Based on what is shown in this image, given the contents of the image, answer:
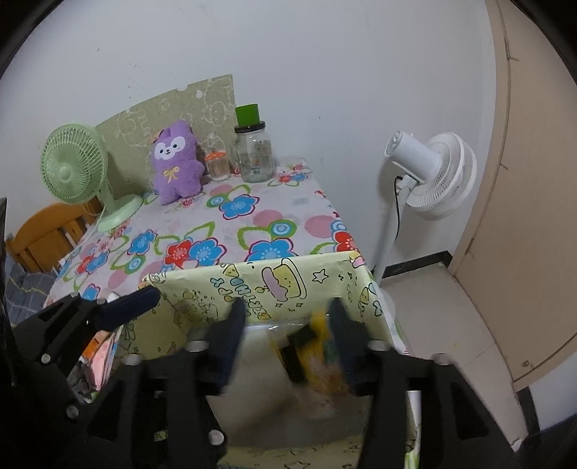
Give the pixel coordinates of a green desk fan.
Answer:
(77, 169)

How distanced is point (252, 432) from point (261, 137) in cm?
51.2

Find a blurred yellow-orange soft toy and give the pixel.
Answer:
(320,364)

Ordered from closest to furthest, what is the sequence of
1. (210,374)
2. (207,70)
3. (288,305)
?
1. (210,374)
2. (288,305)
3. (207,70)

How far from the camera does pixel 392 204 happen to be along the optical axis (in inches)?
31.16

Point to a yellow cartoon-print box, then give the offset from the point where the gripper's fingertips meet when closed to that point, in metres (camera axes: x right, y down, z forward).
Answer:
(288,284), offset (0.001, -0.005, 0.055)

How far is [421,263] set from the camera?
111.6 cm

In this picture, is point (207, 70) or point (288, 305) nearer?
point (288, 305)

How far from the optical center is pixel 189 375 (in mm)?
61

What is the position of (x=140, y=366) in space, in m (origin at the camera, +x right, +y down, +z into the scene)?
(-0.055, 0.045, 0.061)

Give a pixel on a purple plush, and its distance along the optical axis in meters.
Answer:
[177,164], 0.469 meters

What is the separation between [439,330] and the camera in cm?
85.7

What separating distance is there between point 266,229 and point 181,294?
21.0 centimetres

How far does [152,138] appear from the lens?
50.6cm

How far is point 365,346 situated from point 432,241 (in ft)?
3.874

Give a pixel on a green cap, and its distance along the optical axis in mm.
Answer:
(247,114), 416 mm

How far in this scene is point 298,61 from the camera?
0.439 meters

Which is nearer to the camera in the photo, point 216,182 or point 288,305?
point 288,305

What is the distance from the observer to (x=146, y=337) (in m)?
0.152

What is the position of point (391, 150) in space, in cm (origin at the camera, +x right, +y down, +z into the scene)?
(29.1, -26.9, 52.7)

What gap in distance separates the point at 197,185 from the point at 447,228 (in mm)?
1142

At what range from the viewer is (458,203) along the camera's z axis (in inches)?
17.22

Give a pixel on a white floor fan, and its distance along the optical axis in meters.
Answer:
(428,173), 0.503 meters
